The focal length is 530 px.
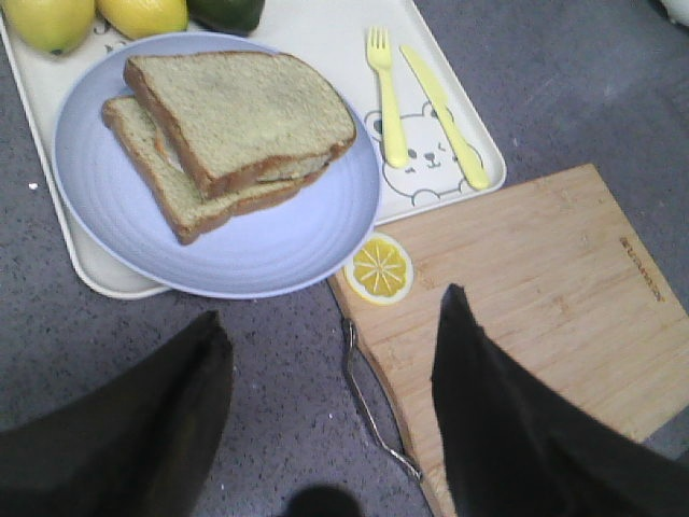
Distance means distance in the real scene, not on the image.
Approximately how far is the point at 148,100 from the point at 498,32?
441mm

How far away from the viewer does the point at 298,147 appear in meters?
0.352

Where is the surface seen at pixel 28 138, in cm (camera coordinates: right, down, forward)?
(-21.4, -6.5, 35.9)

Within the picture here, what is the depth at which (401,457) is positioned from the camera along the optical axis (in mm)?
350

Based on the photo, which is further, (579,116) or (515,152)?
(579,116)

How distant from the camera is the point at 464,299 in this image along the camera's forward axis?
0.117m

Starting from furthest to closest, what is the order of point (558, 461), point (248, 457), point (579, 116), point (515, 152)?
point (579, 116)
point (515, 152)
point (248, 457)
point (558, 461)

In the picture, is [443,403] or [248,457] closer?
[443,403]

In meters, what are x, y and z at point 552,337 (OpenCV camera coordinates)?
(0.169, 0.084, 0.433)

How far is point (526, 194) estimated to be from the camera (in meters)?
0.492

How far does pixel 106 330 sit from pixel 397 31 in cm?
39.7

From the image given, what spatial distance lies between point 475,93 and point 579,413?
0.516 metres

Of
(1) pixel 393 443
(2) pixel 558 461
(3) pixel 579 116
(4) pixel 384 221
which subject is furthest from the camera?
(3) pixel 579 116

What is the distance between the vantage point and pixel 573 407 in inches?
3.22

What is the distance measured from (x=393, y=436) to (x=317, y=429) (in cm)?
5.3

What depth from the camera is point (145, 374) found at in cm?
8.8

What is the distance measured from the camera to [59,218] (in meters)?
0.329

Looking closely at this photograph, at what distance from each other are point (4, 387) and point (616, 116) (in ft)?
2.138

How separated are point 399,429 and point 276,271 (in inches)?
5.35

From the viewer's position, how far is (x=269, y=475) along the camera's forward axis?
0.326 m

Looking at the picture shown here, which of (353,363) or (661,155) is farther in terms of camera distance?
(661,155)

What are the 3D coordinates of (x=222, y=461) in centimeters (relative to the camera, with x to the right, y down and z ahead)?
(-7.4, 13.6, 31.9)

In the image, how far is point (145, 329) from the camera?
0.334 m
